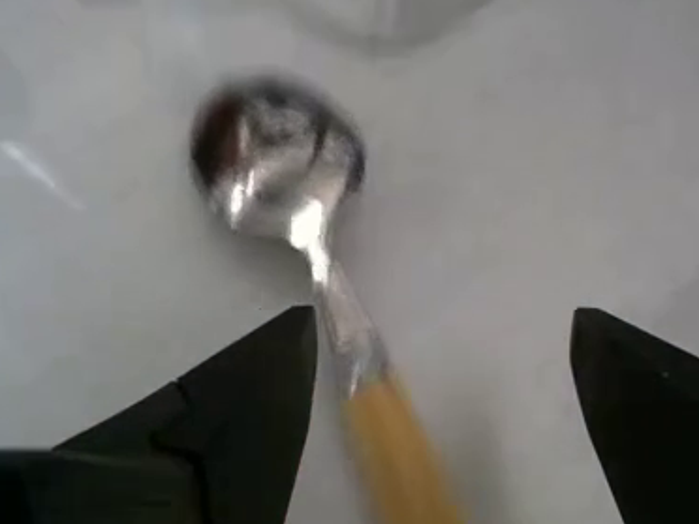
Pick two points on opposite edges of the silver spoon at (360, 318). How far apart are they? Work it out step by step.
Actual span ≈ 12.1 cm
Edges: (237, 81), (447, 484)
Span in pixels = sqrt((447 - 237)^2 + (484 - 81)^2) = 454 px
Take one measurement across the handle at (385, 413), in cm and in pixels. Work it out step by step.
Actual span ≈ 1.4 cm
Edges: (350, 429), (409, 404)
Span in pixels = sqrt((409 - 350)^2 + (429 - 404)^2) = 64 px
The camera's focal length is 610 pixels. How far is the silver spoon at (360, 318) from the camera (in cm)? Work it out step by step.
Distance from the camera = focal length * actual span / span in pixels = 610 * 12.1 / 454 = 16.3 cm
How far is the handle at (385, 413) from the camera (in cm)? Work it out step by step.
Distance from the camera = focal length * actual span / span in pixels = 610 * 1.4 / 64 = 13.3 cm
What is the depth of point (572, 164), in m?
0.18
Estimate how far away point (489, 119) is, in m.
0.19
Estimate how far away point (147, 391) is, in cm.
13.9
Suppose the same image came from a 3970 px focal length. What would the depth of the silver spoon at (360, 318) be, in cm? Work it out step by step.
Distance from the camera = focal length * actual span / span in pixels = 3970 * 12.1 / 454 = 105.8 cm
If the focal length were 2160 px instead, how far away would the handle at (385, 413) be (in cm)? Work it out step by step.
Distance from the camera = focal length * actual span / span in pixels = 2160 * 1.4 / 64 = 47.2 cm
